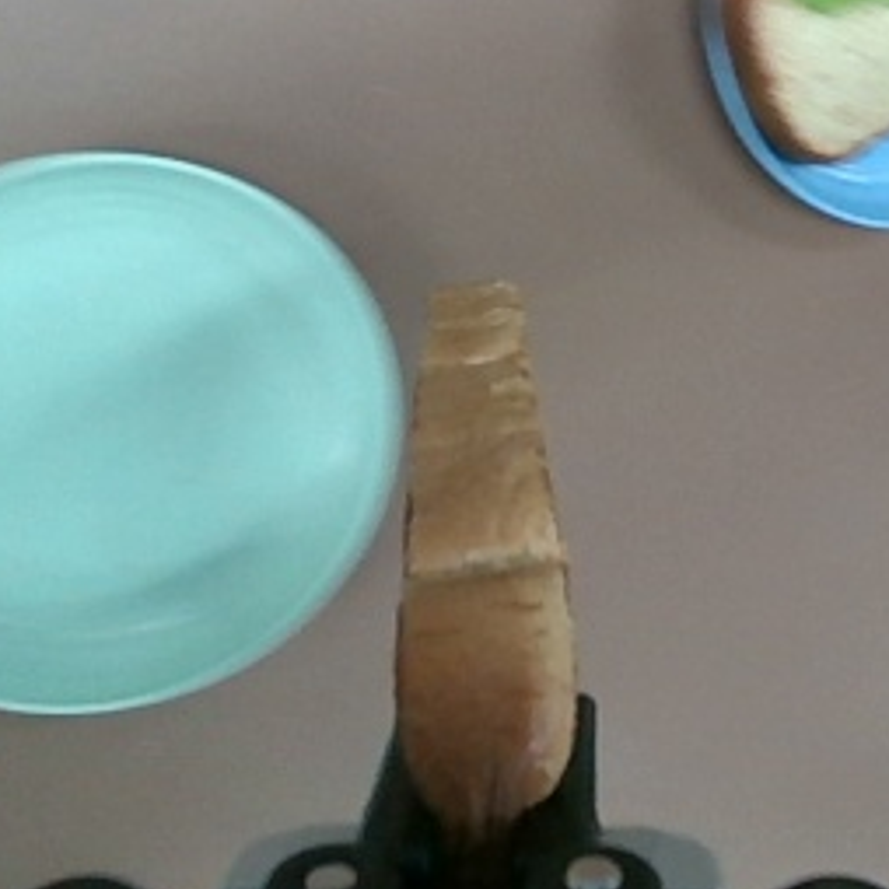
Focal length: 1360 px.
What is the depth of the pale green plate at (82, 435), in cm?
48.7
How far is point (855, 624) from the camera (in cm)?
64.5
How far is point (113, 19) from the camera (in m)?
0.457
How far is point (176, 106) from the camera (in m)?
0.472
